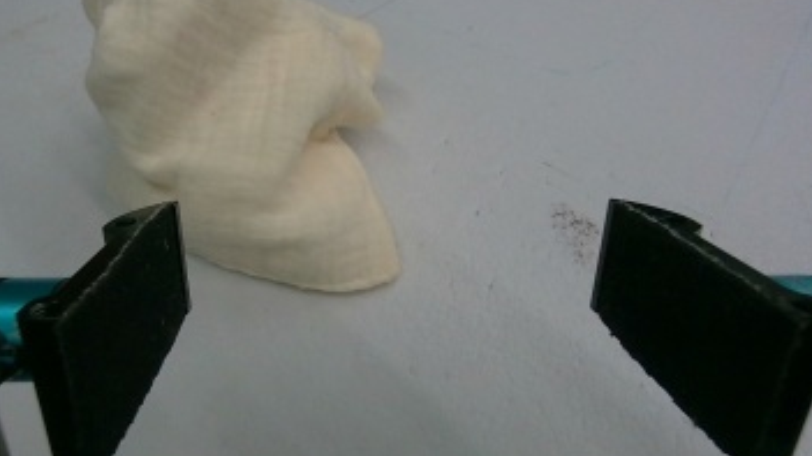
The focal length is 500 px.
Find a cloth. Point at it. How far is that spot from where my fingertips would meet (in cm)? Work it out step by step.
Where the fingertips would meet: pixel (376, 237), depth ≈ 11.2 cm
Cloth: pixel (234, 128), depth ≈ 16.7 cm
Ahead = object depth - fingertip depth = 16.7 - 11.2 = 5.5 cm
Right of the fingertips ≈ -4.3 cm
Down from the fingertips ≈ -3.3 cm
Straight-line distance = √(ahead² + right² + down²) = √(5.5² + (-4.3)² + (-3.3)²) = 7.7 cm
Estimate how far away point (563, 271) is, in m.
0.178
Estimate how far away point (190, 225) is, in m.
0.171
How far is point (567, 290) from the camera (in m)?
0.173
